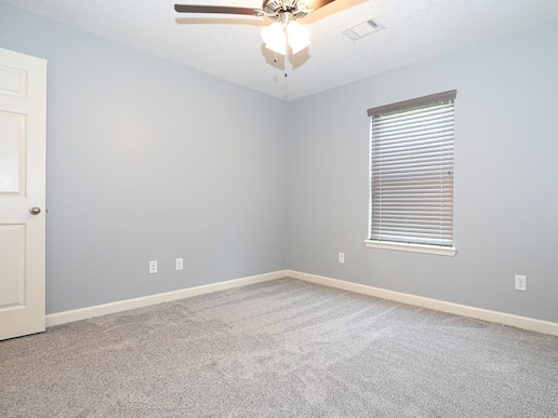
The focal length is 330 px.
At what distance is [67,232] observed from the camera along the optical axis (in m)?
2.83

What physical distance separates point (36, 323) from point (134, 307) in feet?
2.56

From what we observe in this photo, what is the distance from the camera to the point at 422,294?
3.19m

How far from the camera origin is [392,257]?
3430 millimetres

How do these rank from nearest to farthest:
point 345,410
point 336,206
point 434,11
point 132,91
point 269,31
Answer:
1. point 345,410
2. point 269,31
3. point 434,11
4. point 132,91
5. point 336,206

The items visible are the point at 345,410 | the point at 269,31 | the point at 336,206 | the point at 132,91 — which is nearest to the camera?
the point at 345,410

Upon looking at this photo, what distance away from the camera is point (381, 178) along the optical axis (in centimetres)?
356

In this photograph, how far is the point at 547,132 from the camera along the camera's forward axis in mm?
2459

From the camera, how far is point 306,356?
2.13 meters

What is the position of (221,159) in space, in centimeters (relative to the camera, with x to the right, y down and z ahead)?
(-66, -58, 385)

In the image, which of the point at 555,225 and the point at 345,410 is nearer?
the point at 345,410

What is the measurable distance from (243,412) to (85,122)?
263 cm

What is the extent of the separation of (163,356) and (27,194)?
158 centimetres

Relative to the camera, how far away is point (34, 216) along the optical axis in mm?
2559

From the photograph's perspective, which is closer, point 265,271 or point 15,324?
point 15,324

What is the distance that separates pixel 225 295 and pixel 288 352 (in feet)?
5.08

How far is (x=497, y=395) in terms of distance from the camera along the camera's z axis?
1647mm

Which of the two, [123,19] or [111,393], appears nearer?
[111,393]

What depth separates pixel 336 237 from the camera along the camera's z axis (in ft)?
13.0

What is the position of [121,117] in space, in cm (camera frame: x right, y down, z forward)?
(-144, -84, 311)

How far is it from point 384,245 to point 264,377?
2.10 metres

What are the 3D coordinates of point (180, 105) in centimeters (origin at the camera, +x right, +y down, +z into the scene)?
(-102, -108, 350)

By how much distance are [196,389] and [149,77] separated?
2.82 meters
